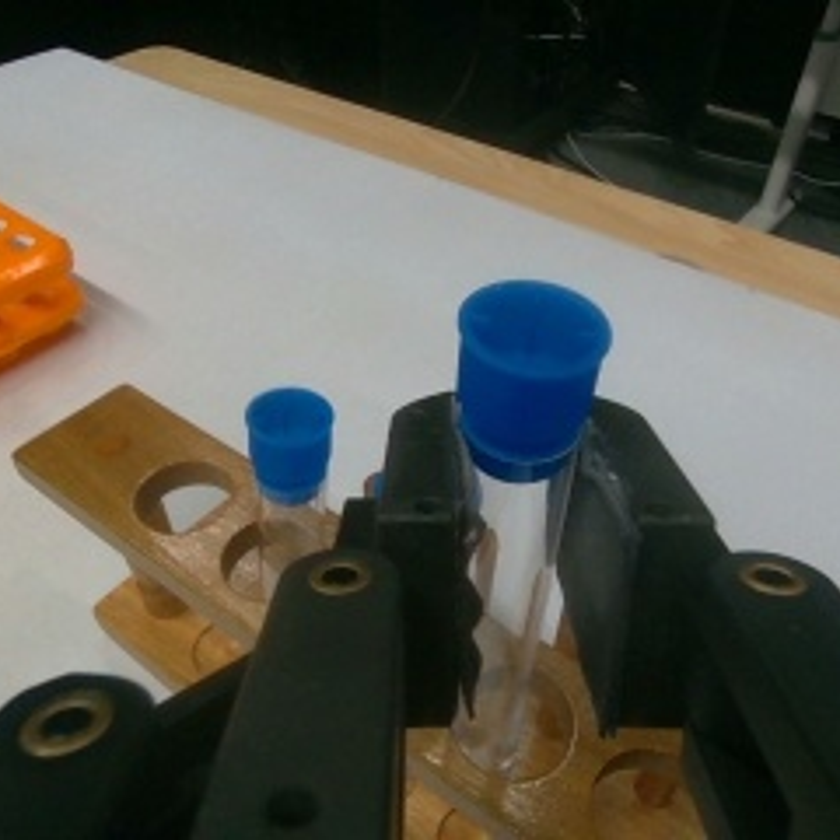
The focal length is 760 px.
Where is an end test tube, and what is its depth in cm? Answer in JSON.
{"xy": [533, 327], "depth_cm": 6.8}
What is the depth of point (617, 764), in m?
0.135
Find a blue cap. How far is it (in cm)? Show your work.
Pixel: (292, 414)
Opposite edges: (288, 390), (288, 502)
Size in pixels = 502 - 390 = 112 px
Real size ~ 2.1 cm
Depth = focal length * real size / size in pixels = 760 * 2.1 / 112 = 14.2 cm
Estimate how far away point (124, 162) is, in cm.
49.0
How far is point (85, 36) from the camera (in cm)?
133.7
